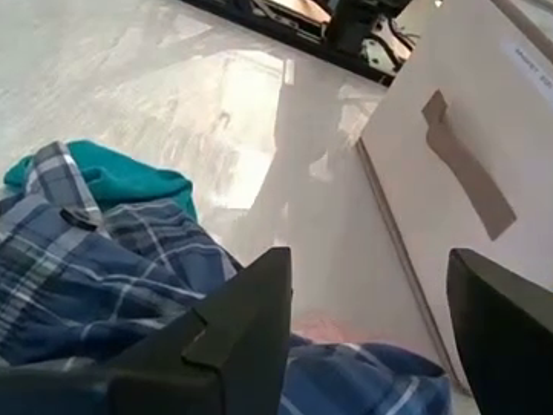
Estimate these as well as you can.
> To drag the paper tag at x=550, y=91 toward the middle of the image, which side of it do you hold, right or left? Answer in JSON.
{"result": "left"}
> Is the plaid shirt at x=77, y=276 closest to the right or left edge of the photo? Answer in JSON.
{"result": "left"}
